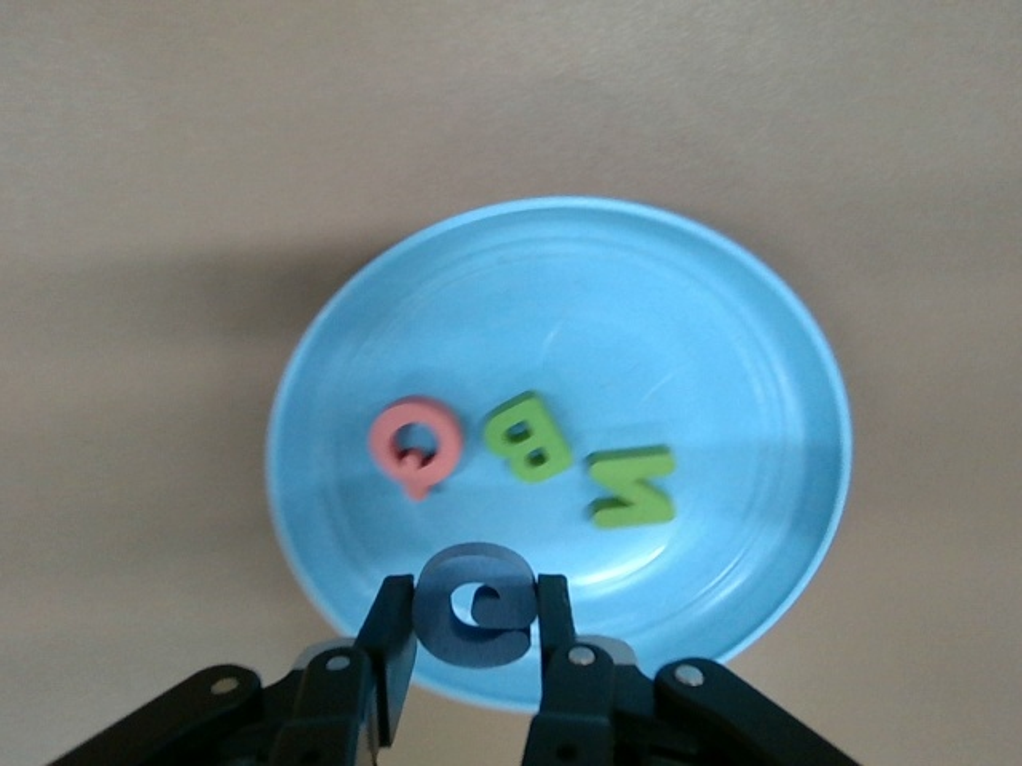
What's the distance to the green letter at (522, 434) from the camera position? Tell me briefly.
Roughly 22.3cm from the viewpoint.

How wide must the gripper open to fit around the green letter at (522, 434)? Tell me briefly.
About 2.3cm, judging by the image.

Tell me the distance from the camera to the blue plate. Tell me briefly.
21.3cm or so.

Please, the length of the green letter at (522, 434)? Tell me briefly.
Maybe 3.2cm.

